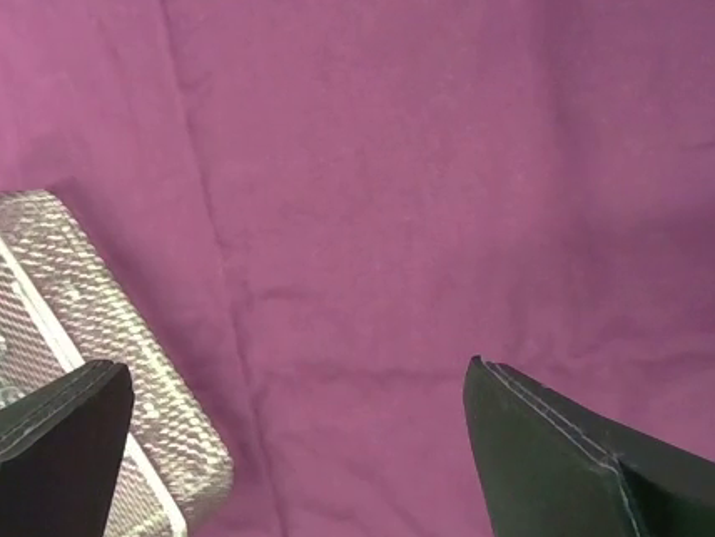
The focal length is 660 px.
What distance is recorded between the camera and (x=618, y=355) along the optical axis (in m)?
0.291

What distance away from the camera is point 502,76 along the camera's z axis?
0.290 meters

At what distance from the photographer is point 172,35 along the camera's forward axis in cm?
35.7

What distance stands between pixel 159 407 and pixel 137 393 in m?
0.015

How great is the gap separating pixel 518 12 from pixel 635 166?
8.0cm

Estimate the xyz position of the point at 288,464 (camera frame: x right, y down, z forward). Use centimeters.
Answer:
(-4.1, 11.4, 37.9)

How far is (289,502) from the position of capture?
383 millimetres

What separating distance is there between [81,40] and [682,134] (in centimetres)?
32.7

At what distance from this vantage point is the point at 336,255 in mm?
340

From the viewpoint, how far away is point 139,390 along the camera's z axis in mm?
371

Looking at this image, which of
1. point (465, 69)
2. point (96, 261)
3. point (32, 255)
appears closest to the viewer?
point (465, 69)

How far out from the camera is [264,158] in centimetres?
34.7

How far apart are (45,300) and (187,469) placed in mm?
125

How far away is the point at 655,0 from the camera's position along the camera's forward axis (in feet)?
0.859

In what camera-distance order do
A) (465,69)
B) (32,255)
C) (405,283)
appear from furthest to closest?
(32,255), (405,283), (465,69)

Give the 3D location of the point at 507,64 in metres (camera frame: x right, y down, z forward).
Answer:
(0.063, -0.087, 0.288)

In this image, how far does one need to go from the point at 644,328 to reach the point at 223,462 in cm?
23.8

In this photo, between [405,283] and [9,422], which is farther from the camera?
[405,283]

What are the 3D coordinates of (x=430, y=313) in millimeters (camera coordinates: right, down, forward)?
(35, 22, 324)

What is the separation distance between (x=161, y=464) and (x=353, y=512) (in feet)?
0.365

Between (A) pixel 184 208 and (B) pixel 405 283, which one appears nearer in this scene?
(B) pixel 405 283

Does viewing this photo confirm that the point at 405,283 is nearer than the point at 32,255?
Yes

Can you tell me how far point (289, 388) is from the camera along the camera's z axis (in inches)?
14.48
